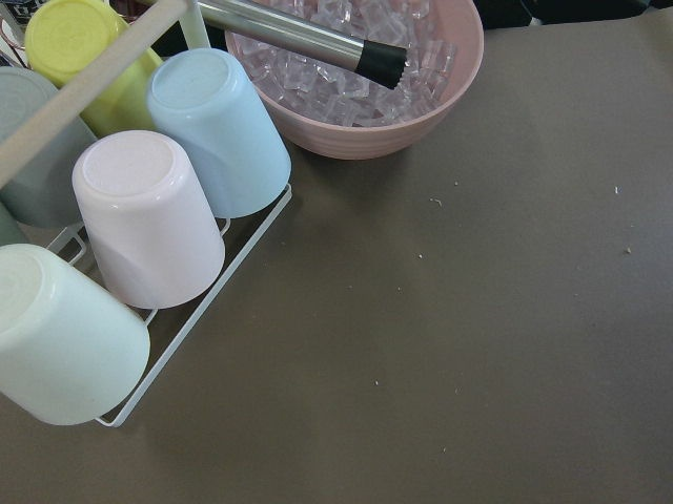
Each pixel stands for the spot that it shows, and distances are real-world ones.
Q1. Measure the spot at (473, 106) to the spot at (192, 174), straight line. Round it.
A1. 32 centimeters

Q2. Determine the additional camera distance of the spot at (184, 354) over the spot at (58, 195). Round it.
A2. 8 centimeters

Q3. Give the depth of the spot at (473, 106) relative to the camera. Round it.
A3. 47 centimeters

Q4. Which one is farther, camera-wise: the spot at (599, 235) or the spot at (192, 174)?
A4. the spot at (599, 235)

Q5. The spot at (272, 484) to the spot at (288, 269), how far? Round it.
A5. 16 centimeters

